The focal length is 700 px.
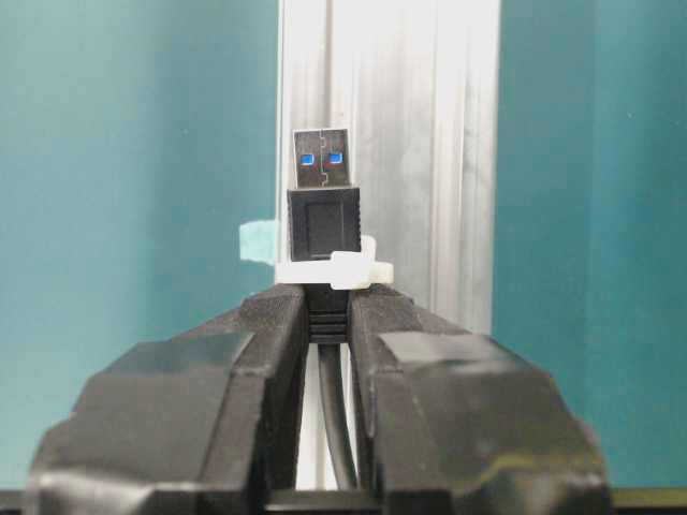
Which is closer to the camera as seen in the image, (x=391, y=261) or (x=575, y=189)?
(x=391, y=261)

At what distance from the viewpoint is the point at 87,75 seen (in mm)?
200

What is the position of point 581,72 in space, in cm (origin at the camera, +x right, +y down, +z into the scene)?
(7.7, -6.3, 22.3)

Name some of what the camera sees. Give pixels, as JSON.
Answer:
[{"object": "white ring", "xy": [350, 269]}]

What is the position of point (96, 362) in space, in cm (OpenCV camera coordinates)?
(-7.1, 2.7, 20.4)

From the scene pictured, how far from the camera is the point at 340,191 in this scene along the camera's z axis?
0.450 feet

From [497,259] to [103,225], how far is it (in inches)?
4.74

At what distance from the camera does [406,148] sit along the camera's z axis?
0.19 meters

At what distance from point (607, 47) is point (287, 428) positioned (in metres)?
0.17

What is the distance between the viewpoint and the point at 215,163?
0.678ft

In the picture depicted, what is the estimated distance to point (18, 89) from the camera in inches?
7.77

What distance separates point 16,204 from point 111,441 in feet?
0.47

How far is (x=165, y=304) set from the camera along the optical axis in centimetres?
20.7

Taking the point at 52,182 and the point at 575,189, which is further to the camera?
the point at 575,189

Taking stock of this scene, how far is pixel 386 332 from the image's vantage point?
0.11 metres

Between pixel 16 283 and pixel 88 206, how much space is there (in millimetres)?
30

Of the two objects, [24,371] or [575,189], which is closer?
[24,371]

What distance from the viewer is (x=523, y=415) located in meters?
0.08
